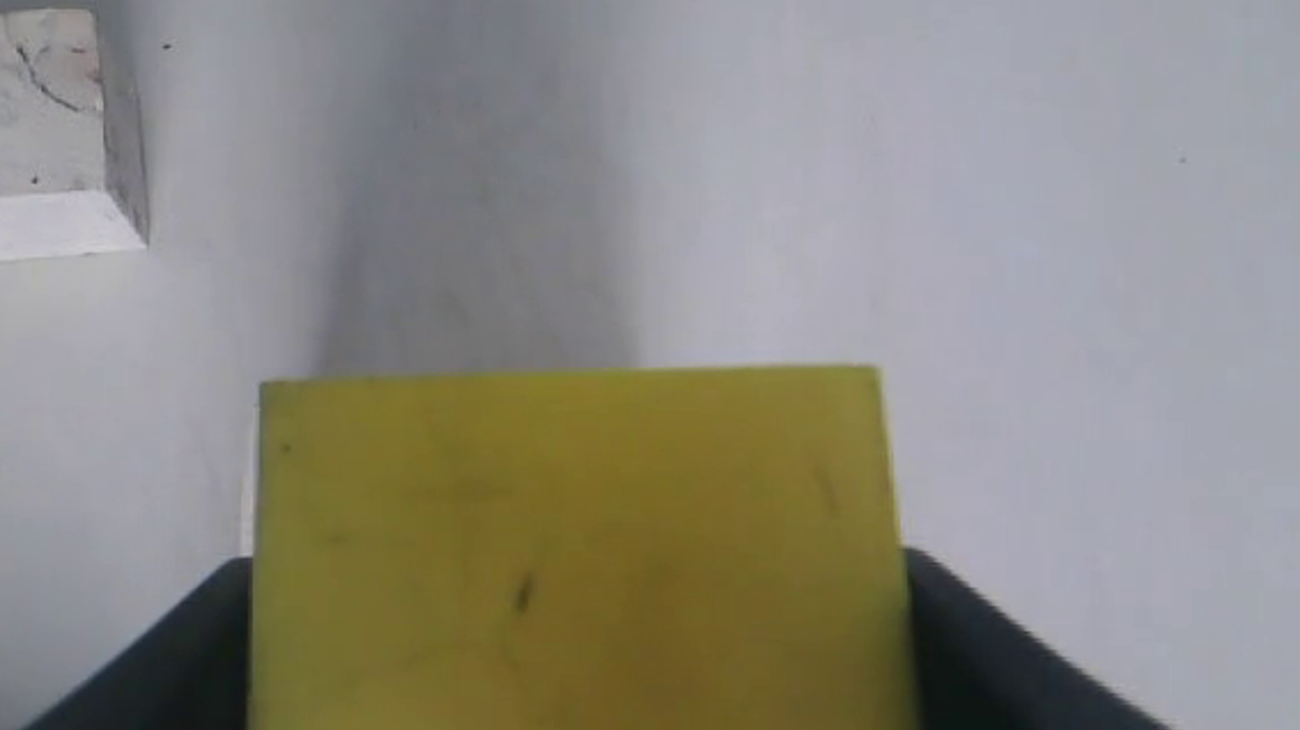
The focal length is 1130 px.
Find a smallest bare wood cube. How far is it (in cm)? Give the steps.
Pixel: (10, 109)
Opposite edges: (2, 18), (22, 258)
Size in the image = sqrt((22 - 2)^2 + (258 - 18)^2) = 241 px
Actual size ≈ 5.2 cm
Depth = focal length * actual size / size in the image = 1130 * 5.2 / 241 = 24.4 cm
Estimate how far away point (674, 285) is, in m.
0.279
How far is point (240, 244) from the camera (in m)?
0.268
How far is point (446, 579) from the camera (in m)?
0.096
